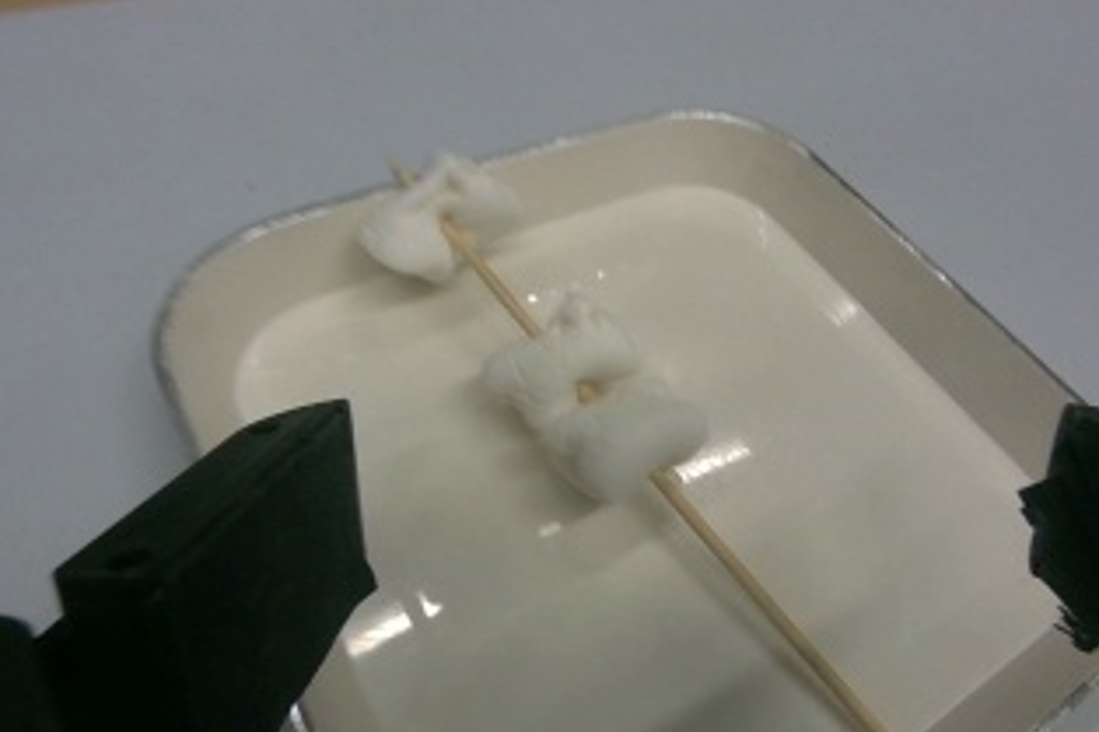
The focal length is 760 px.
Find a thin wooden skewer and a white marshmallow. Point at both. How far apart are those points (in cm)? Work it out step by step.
Thin wooden skewer: pixel (869, 730), depth ≈ 12.7 cm
White marshmallow: pixel (400, 239), depth ≈ 15.6 cm
Difference in the image plane ≈ 12.5 cm
Depth difference = 15.6 - 12.7 = 2.9 cm
Total distance = sqrt(difference in the image plane^2 + depth difference^2) = sqrt(12.5^2 + 2.9^2) = 12.8 cm
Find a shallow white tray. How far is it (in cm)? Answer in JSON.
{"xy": [561, 688], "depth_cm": 12.5}
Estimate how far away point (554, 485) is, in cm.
14.6
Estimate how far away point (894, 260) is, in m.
0.174
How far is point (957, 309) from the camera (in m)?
0.166
